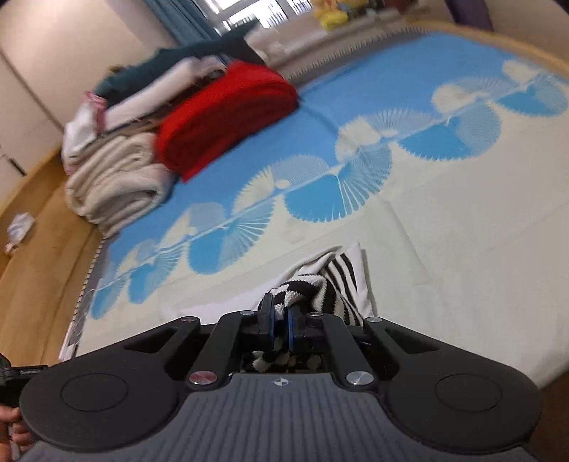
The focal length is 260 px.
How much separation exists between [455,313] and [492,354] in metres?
0.076

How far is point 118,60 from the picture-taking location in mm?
997

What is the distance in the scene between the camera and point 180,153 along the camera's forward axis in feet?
3.107

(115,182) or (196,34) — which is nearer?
(115,182)

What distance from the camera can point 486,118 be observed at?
16.56 inches

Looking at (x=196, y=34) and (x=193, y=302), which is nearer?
(x=193, y=302)

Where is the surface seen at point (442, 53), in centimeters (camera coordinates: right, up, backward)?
(59.0, 68.5, -67.1)

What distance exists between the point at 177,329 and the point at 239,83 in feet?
3.113

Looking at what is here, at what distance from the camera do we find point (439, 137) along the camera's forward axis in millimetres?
468

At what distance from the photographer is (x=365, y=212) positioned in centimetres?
45.9

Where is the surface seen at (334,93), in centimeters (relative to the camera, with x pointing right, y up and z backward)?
(18.6, 52.5, -84.6)

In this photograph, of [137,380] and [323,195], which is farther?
[323,195]

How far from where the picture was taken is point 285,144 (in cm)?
78.1

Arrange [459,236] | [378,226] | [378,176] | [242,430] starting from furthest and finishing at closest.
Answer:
[378,176], [378,226], [459,236], [242,430]

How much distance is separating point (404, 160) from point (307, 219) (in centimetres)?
23.5

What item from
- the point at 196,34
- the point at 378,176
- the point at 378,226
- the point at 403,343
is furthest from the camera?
the point at 196,34

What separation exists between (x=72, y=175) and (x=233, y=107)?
882mm

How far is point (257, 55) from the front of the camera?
0.912 meters

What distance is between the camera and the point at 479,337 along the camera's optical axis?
24.0 cm

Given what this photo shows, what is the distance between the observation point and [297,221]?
0.542m

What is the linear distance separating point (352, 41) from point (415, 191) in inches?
46.21

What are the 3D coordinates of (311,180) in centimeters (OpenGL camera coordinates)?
(6.5, 13.5, -60.2)

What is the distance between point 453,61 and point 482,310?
0.842 m
